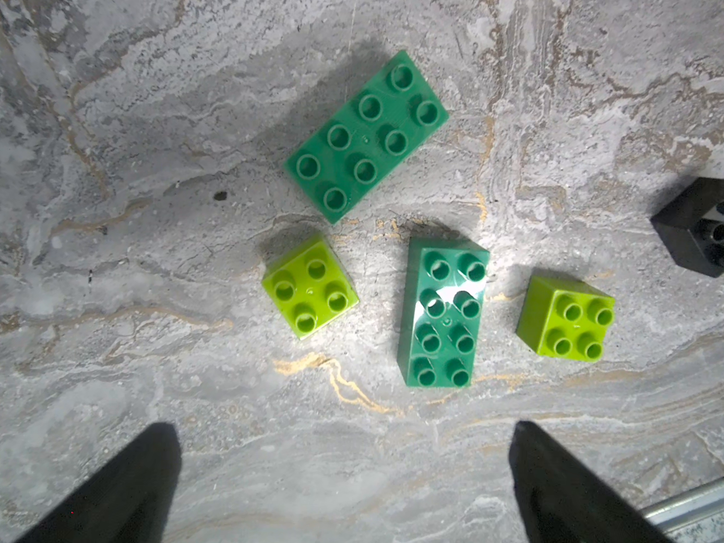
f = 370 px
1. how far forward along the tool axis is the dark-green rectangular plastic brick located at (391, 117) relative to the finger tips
roughly 8.5 cm
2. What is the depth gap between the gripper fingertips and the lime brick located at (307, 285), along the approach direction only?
roughly 6.8 cm
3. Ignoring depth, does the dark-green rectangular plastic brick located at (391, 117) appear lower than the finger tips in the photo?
nope
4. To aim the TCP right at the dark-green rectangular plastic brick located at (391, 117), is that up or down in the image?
up
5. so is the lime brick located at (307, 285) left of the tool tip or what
yep
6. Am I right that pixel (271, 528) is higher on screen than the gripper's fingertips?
nope
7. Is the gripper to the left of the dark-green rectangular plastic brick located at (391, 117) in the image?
yep
